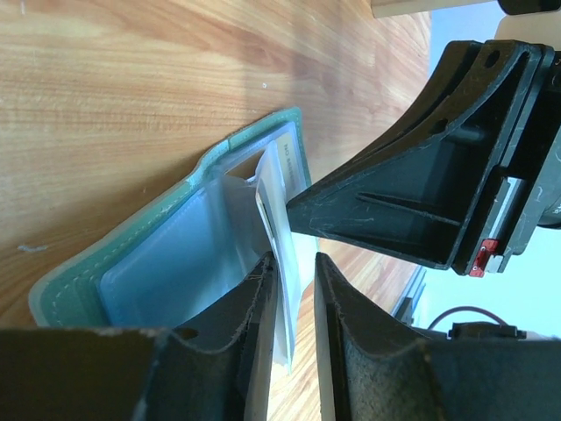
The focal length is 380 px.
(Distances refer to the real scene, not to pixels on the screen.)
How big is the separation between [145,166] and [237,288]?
54 millimetres

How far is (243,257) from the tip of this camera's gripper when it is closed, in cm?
2.6

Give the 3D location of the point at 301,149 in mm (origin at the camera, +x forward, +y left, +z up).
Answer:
(211, -12, 34)

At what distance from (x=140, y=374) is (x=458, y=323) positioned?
0.506 meters

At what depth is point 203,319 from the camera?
8.2cm

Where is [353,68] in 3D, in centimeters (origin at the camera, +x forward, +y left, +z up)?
(30.0, -5.9, 11.3)

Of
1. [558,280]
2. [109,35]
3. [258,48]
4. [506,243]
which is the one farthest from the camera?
[558,280]

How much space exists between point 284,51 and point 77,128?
12.8 cm

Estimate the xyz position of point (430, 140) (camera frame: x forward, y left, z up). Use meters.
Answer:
(0.155, -0.063, 0.029)

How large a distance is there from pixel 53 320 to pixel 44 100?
56mm

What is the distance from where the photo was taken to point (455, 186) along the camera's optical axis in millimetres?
168

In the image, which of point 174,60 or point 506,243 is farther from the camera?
point 506,243

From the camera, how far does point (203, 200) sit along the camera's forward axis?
14.5 centimetres

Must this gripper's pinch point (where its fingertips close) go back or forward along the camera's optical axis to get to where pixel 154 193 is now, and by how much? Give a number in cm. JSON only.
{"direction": "back", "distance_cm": 1.8}

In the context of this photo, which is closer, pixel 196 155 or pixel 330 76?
pixel 196 155

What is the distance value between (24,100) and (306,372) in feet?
0.740

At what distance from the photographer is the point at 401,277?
0.530 meters

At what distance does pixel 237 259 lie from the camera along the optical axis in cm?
16.2

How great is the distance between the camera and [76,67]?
0.104 metres

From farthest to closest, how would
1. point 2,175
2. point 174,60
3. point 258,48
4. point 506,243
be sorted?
1. point 258,48
2. point 506,243
3. point 174,60
4. point 2,175

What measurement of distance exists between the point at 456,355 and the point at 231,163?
0.136 metres

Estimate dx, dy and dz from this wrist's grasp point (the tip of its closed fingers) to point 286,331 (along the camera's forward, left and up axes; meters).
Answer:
(0.011, 0.003, -0.032)

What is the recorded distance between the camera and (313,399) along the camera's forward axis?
0.881ft

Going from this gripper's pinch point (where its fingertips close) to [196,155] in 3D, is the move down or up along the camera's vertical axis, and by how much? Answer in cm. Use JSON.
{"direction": "up", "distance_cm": 4.0}

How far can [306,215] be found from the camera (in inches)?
6.97

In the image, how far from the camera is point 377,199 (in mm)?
171
